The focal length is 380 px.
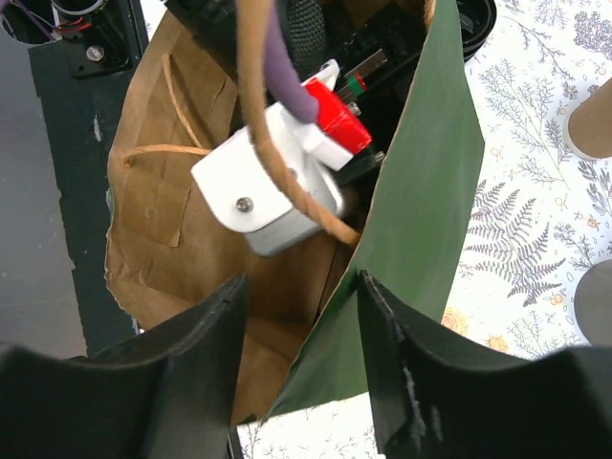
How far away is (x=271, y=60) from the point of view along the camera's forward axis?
8.3 cm

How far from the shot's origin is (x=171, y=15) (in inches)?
8.40

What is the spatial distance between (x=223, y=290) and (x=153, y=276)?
125mm

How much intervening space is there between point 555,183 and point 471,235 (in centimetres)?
11.5

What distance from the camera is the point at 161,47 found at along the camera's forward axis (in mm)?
218

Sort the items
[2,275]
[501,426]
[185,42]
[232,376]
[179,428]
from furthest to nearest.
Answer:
[2,275] > [185,42] > [232,376] > [179,428] > [501,426]

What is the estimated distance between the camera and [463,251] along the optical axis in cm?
40.2

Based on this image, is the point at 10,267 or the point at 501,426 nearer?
the point at 501,426

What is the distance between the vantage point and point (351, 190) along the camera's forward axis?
132 millimetres

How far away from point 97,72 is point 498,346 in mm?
535

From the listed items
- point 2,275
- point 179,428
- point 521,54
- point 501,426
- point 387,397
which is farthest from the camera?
point 521,54

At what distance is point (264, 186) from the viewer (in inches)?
5.16

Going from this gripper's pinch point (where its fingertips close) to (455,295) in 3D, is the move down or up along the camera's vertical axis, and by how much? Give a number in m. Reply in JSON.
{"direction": "down", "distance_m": 0.045}

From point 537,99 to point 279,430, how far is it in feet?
1.514

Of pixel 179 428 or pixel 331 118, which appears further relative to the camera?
pixel 331 118

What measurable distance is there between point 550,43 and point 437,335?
0.505m

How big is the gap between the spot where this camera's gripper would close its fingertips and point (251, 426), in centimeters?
28.9

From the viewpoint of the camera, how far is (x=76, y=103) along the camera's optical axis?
42.5 cm

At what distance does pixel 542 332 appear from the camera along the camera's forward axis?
389 millimetres

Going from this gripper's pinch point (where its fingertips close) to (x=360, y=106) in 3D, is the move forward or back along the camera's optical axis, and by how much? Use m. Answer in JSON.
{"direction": "forward", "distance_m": 0.023}

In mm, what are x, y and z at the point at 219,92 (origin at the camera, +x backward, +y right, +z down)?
(-242, -56, -91)

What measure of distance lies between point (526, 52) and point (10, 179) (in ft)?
1.992

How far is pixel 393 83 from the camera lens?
16.7 centimetres

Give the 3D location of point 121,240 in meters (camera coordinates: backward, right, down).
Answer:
(-0.217, -0.107, 0.004)

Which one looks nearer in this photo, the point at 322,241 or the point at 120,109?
the point at 322,241

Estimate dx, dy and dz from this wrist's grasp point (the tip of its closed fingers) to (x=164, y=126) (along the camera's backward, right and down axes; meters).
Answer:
(-0.078, -0.085, -0.084)

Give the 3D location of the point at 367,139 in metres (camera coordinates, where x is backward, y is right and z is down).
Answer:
(-0.112, 0.018, -0.028)
